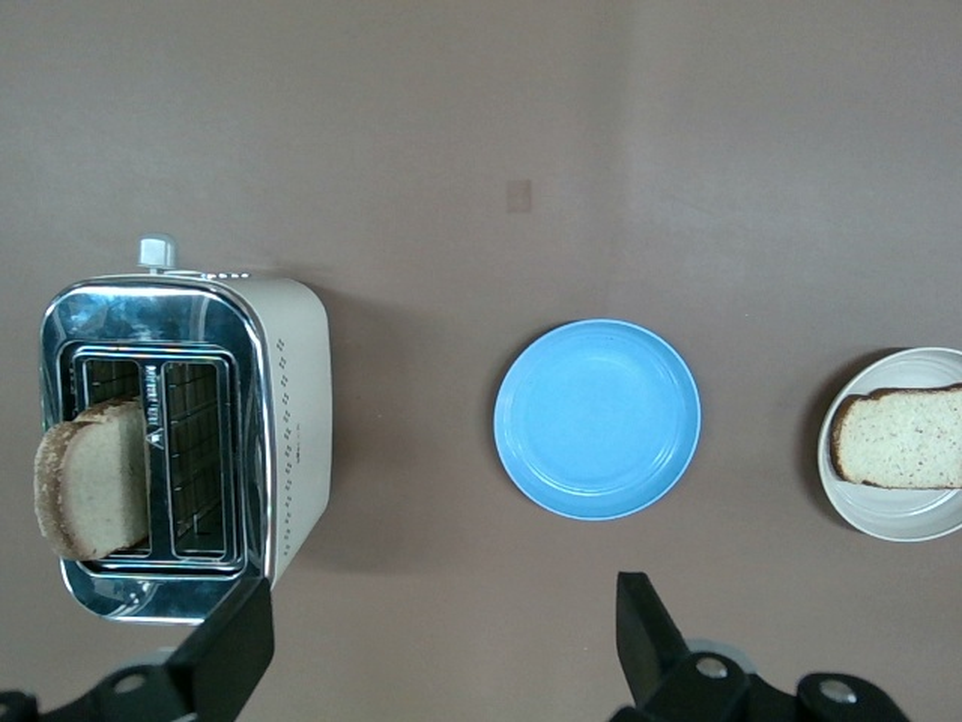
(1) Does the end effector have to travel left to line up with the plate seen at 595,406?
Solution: no
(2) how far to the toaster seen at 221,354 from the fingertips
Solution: 28.1 cm
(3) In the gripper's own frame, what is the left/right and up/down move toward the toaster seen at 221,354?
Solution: 16.4 cm to the left; 5.2 cm up
